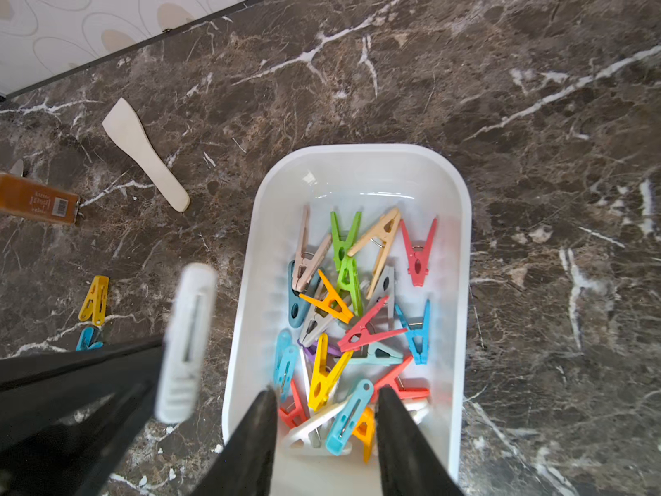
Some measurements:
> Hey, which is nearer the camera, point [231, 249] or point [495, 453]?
point [495, 453]
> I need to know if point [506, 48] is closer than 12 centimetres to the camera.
no
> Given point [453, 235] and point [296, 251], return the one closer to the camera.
point [453, 235]
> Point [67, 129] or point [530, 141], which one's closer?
point [530, 141]
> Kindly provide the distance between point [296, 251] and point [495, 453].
about 22.4 centimetres
